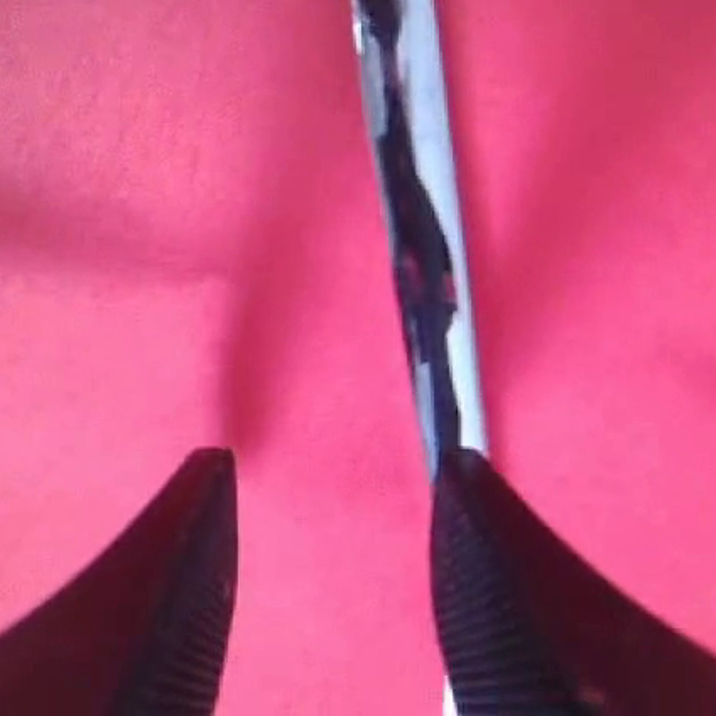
Does the cloth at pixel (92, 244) lie left or right of the jaws? Left.
How much more must the gripper move forward for its fingers to be level with the cloth? Roughly 1.0 cm.
Quick one: in the hand's frame, is the cloth up or down from the tool line, and how far? 3.7 cm up.
